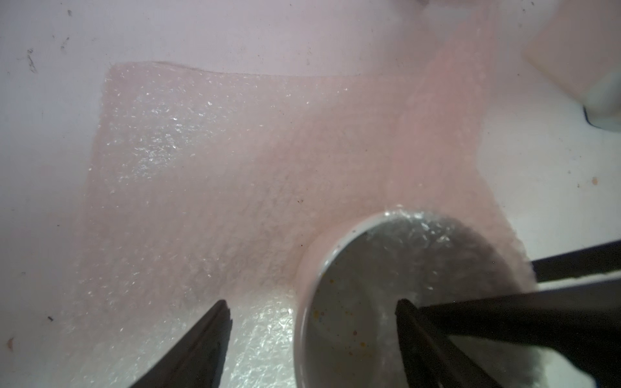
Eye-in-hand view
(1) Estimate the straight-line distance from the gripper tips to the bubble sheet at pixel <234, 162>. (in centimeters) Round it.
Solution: 12
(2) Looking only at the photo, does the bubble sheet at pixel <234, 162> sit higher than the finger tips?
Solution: yes
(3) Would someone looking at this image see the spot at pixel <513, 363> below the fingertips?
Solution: yes
